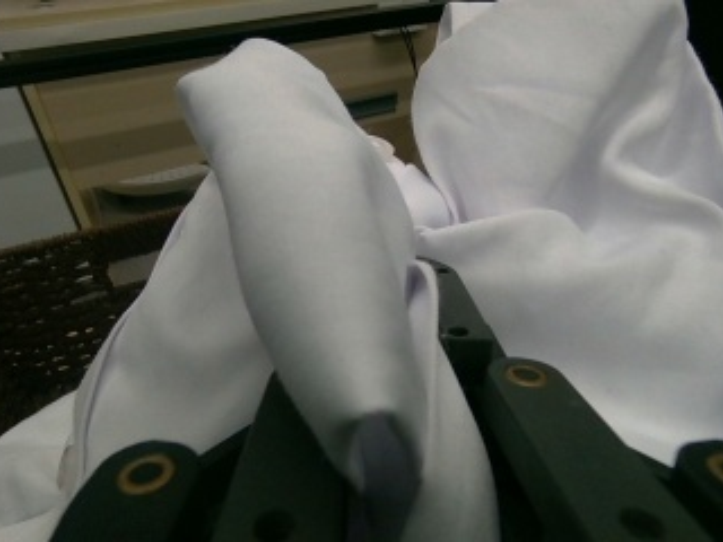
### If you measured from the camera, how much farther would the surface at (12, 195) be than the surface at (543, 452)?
106.9 cm

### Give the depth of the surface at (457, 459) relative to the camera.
6.7 cm

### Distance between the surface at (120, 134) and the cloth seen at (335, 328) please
135.3 cm

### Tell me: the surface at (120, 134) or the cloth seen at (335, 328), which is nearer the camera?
The cloth seen at (335, 328)

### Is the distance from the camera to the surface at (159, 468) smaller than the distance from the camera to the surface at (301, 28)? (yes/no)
Yes

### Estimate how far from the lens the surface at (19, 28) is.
100.5 cm

